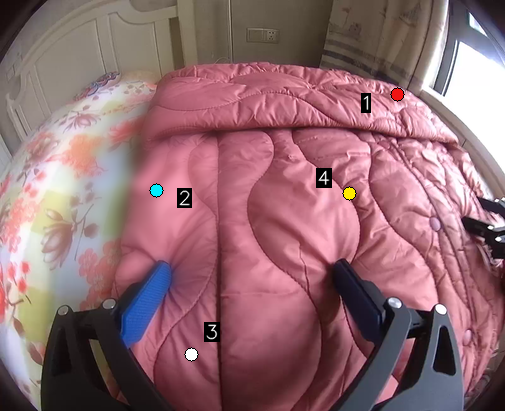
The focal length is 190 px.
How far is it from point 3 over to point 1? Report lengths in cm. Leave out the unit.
40.1

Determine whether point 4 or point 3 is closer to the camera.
point 3

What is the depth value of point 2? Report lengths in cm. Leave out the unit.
12.7

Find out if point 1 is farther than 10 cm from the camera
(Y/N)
Y

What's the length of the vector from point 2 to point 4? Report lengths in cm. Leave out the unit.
14.3

